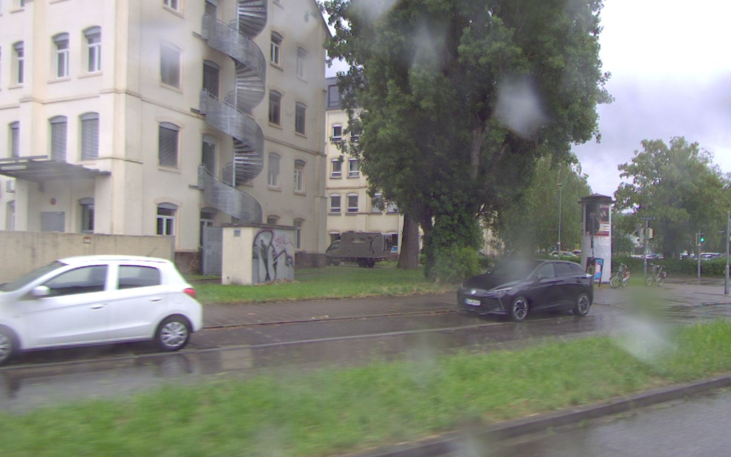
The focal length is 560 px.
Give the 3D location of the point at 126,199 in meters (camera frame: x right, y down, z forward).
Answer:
(-10.45, -1.24, 25.16)

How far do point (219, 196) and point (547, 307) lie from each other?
18036 mm

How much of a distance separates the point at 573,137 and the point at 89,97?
20.8 meters

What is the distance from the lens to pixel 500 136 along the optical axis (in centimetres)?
1816

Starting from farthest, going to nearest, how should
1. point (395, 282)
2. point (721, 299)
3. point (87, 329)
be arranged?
point (395, 282) > point (87, 329) > point (721, 299)

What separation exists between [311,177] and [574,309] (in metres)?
26.7

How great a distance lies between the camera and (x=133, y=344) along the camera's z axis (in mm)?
9276

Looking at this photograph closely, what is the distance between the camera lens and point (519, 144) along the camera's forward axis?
20385mm

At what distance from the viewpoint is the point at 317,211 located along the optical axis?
3986 cm

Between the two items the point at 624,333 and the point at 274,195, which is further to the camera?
the point at 274,195

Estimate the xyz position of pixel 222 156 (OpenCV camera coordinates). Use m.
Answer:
(-7.82, -3.80, 31.42)

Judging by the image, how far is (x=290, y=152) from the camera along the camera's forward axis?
37.4 meters

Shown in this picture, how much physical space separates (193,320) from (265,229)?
13081 mm

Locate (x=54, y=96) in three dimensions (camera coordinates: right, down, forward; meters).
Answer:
(-14.47, -5.89, 27.06)

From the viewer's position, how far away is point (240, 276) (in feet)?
71.0

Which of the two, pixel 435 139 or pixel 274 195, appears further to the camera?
pixel 274 195

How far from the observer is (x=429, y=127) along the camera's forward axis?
21.5 m

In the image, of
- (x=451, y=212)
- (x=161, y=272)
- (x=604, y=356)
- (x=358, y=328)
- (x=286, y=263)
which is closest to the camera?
(x=604, y=356)

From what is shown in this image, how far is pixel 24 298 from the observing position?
8151 mm

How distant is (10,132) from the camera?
28874 mm

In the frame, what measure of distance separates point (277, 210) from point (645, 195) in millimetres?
28263

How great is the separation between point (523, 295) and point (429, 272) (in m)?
10.1

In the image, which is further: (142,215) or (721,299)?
(142,215)
